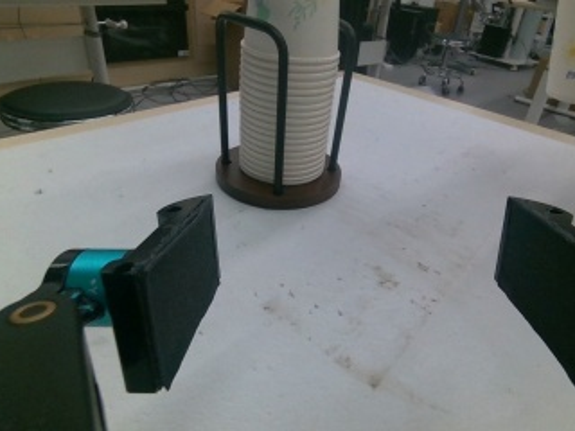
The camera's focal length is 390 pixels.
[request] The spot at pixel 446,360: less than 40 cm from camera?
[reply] Yes.
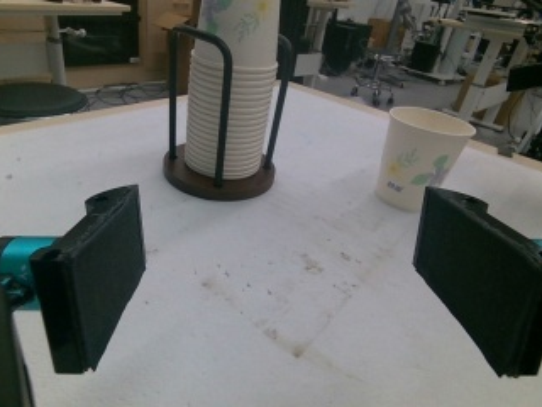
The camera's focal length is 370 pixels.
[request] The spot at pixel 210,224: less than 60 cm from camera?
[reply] Yes.
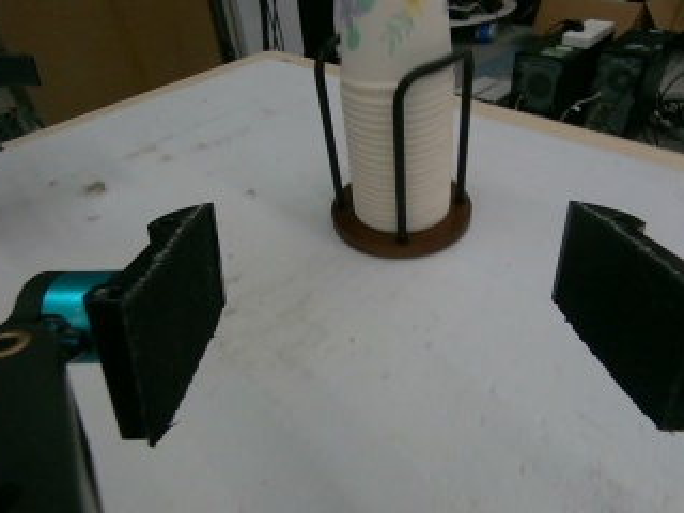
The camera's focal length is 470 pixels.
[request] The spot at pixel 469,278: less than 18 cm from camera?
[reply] No.
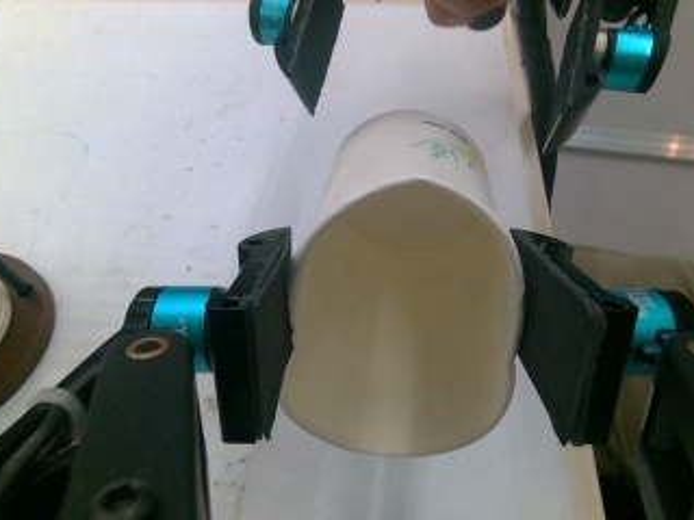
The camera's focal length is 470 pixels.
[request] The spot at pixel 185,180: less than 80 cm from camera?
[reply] Yes.
